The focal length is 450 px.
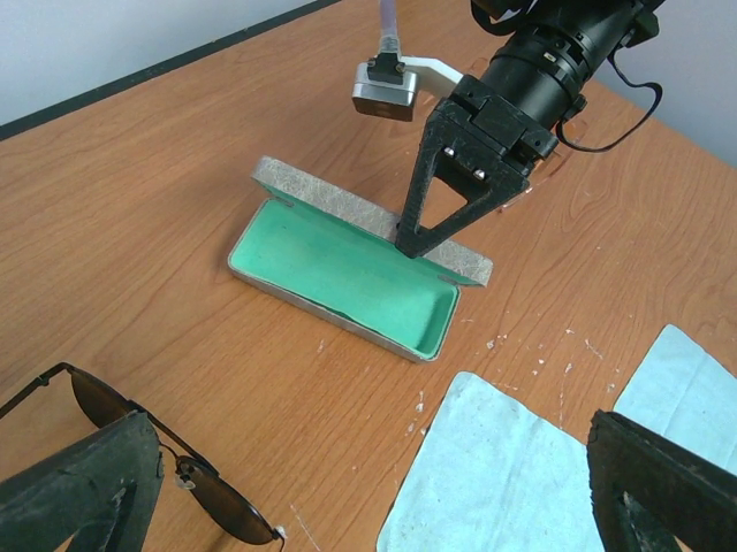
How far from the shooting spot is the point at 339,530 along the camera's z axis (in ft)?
0.843

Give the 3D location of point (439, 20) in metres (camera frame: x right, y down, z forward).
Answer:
(0.102, -0.352, 0.610)

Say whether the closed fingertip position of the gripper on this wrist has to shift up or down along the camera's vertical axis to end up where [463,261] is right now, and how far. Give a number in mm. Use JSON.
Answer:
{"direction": "up", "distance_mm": 45}

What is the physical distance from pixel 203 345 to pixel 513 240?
28.5 centimetres

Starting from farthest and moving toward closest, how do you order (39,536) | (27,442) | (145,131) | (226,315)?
(145,131), (226,315), (27,442), (39,536)

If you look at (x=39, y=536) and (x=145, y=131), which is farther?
(x=145, y=131)

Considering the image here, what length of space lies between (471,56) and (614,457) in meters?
0.597

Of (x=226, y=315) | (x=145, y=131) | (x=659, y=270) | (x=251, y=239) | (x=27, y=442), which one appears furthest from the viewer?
(x=659, y=270)

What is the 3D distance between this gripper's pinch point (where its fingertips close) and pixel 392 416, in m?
0.215

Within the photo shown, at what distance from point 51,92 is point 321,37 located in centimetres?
28.5

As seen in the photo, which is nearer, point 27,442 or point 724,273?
point 27,442

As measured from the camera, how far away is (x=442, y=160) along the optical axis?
0.271 meters

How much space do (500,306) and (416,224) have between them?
0.472ft

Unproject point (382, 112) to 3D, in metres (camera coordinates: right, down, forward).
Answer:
(0.012, -0.111, 0.302)

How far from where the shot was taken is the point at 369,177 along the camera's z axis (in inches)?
16.36

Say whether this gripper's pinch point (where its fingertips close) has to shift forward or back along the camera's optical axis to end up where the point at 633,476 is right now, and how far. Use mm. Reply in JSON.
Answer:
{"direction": "back", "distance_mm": 19}

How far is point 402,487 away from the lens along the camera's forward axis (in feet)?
0.915

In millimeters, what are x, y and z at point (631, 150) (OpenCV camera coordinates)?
(334, -159, 558)

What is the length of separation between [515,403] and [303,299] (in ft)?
0.563

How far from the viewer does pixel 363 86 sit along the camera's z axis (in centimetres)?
28.6

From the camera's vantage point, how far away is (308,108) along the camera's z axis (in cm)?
44.5

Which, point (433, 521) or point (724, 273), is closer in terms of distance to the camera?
point (433, 521)

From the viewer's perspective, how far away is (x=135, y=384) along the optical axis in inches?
10.67

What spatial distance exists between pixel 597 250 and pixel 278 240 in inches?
12.27

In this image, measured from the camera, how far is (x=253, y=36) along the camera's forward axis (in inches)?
19.72

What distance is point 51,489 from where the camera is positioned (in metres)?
0.064

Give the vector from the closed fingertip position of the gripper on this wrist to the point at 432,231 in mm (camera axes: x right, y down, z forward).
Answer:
(39, -62, 175)
